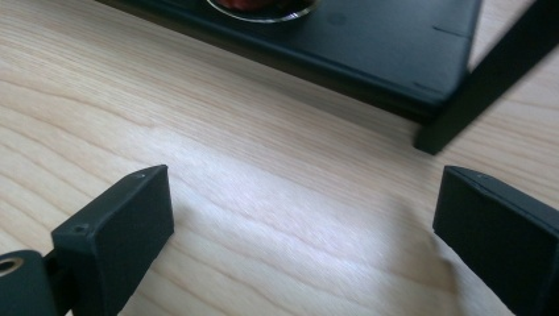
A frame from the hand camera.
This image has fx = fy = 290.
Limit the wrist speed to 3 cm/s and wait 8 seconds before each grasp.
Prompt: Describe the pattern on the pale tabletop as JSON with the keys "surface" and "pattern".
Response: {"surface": "tabletop", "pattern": "wood grain"}

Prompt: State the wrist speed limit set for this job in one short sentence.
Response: The wrist speed limit is 3 cm/s.

Prompt: Report the depth value at the rack leg at (x=488, y=73). Measure in meters. Just the number.
Response: 0.080

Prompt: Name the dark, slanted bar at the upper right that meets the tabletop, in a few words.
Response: leg of a black rack

Prompt: the depth at pixel (x=435, y=182) in meters? Just the number.
Response: 0.110

Prompt: Depth reading at pixel (x=344, y=32) in meters? Just the number.
Response: 0.130

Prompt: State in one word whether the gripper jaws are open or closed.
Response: Open

